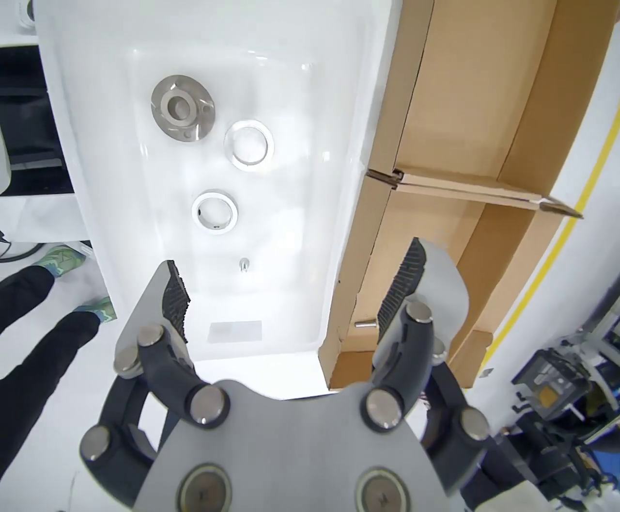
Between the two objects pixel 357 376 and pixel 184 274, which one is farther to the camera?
pixel 357 376

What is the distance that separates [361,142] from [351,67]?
0.072 m

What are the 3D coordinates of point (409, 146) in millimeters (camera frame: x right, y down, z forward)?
(132, -121, 263)

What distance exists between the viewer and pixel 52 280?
2.758ft

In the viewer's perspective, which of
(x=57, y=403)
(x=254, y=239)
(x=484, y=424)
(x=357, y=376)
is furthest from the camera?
(x=57, y=403)

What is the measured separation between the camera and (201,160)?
24.0 cm

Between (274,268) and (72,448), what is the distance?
2417mm

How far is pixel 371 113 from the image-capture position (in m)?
0.242

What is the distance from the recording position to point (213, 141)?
0.234 metres

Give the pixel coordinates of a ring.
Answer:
[248, 144]

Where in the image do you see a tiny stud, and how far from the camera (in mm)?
(243, 263), 303 mm

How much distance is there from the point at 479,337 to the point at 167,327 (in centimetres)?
65.6

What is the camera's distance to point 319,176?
0.876ft

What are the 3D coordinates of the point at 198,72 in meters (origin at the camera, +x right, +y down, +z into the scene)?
(-0.087, -0.161, 0.205)

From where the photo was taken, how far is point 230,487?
4.5 centimetres

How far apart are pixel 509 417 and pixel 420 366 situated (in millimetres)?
4280

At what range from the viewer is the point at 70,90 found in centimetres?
19.5

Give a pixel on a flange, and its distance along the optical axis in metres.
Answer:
(181, 106), 0.199 metres

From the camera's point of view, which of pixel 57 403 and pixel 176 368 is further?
pixel 57 403

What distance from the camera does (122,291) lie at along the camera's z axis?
0.295 metres
